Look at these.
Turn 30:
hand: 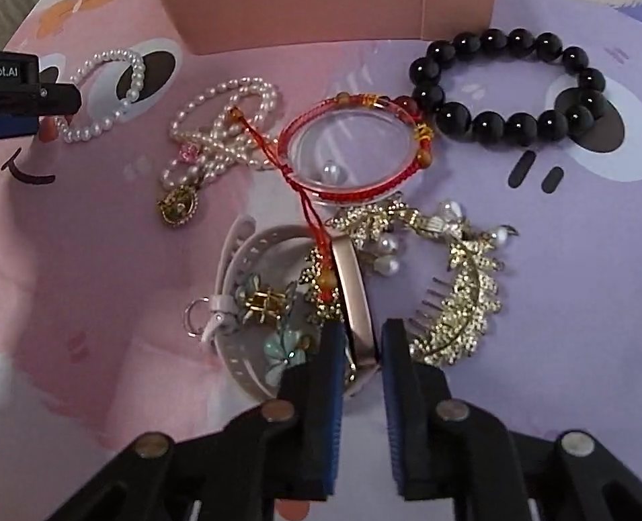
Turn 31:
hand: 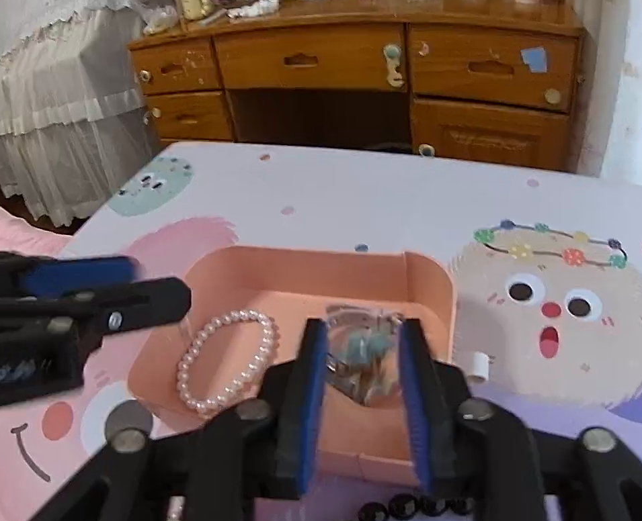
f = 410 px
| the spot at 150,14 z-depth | 99.4 cm. |
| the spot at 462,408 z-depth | 7.8 cm. |
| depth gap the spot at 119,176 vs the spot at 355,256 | 100.2 cm. |
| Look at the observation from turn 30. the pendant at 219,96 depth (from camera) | 19.5 cm. |
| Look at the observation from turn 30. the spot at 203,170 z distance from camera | 17.9 cm. |
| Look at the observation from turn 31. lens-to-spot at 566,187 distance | 33.7 cm. |
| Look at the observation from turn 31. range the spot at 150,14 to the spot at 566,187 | 120.2 cm. |
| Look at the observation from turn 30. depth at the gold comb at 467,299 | 14.2 cm. |
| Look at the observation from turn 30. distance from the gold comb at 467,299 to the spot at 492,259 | 1.8 cm. |
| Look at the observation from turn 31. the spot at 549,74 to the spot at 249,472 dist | 80.8 cm. |
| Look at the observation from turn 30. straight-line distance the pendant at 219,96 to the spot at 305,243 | 9.8 cm. |
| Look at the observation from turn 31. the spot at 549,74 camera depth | 62.7 cm. |
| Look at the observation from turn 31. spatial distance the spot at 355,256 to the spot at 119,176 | 125.9 cm. |
